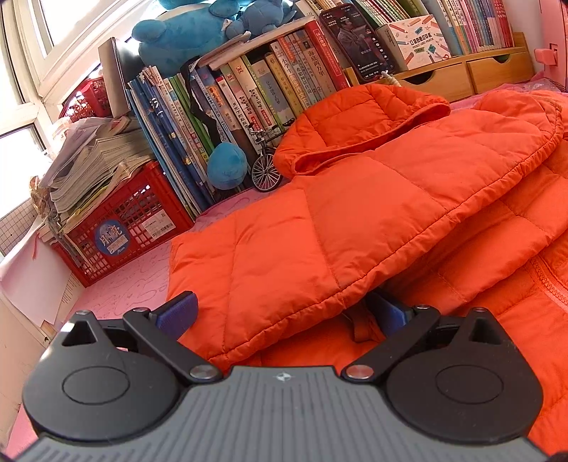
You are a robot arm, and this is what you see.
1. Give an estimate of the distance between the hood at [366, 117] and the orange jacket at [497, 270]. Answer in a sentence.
The actual distance between the hood at [366, 117] and the orange jacket at [497, 270] is close to 0.317 m.
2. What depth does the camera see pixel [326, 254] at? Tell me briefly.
Pixel [326, 254] has a depth from the camera of 0.129 m.
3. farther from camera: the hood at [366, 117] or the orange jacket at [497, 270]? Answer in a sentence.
Between the orange jacket at [497, 270] and the hood at [366, 117], the one that lies farther from the camera is the hood.
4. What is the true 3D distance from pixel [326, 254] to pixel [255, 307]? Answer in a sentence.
Taking depth into account, pixel [326, 254] and pixel [255, 307] are 0.043 m apart.
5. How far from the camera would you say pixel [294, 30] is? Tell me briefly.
Along the camera's viewing axis, pixel [294, 30] is 0.357 m out.
